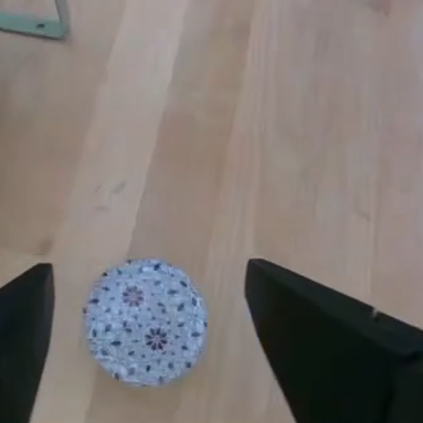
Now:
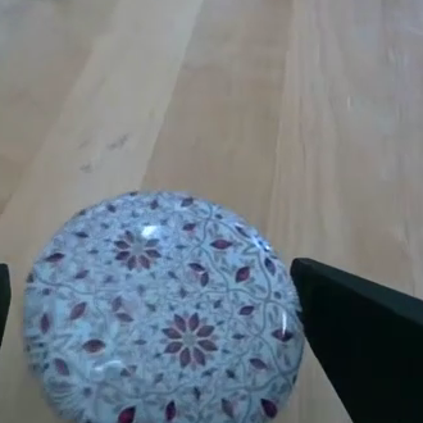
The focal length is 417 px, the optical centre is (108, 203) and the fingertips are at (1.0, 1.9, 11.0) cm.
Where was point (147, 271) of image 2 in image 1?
[137, 308]
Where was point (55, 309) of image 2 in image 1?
[98, 327]
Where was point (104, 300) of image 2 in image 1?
[119, 322]
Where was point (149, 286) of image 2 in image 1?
[138, 315]
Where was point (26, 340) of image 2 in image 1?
[87, 340]
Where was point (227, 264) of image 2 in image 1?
[174, 303]
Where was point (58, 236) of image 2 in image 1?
[95, 288]
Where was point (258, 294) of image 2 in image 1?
[187, 316]
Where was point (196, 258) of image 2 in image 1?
[160, 300]
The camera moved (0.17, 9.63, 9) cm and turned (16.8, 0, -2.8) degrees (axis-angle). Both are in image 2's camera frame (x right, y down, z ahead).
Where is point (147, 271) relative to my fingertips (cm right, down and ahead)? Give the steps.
In image 1: (137, 308)
Lens distortion: small
Without the rotation = (137, 308) rotated by (-16.8, 0, 2.8) degrees = (132, 454)
Disparity in y = 454 - 271 = 183 px
Pixels from centre = 454 - 203 = 251 px
Depth = (focal length · move down - pixels from centre · move ahead) / disparity = (417 · 9.63 - 251 · 9) / 183 = (4015.71 - 2259) / 183 = 1756.71 / 183 = 9.6 cm
Right of the camera = (x - centre x) · depth / focal length = (147 - 108) · 9.6 / 417 = 0.9 cm
Down from the camera = (y - centre y) · depth / focal length = (271 - 203) · 9.6 / 417 = 1.6 cm
Offset = (right, down, depth) - fingertips = (0.9, 1.6, 9.6) - (1.0, 1.9, 11.0) = (-0.1, -0.3, -1.4) cm
Between the fingers? yes
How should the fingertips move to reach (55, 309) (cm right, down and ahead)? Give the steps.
In image 1: (98, 327)
Lens distortion: small
Without the rotation = (98, 327) rotated by (-16.8, 0, 2.8) degrees = (86, 477)
Disparity in y = 477 - 309 = 168 px
Pixels from centre = 477 - 203 = 274 px
Depth = (focal length · move down - pixels from centre · move ahead) / disparity = (417 · 9.63 - 274 · 9) / 168 = (4015.71 - 2466) / 168 = 1549.71 / 168 = 9.2 cm
Right of the camera = (x - centre x) · depth / focal length = (55 - 108) · 9.2 / 417 = -1.2 cm
Down from the camera = (y - centre y) · depth / focal length = (309 - 203) · 9.2 / 417 = 2.3 cm
Offset = (right, down, depth) - fingertips = (-1.2, 2.3, 9.2) - (1.0, 1.9, 11.0) = (-2.2, 0.4, -1.8) cm
Between the fingers? maybe
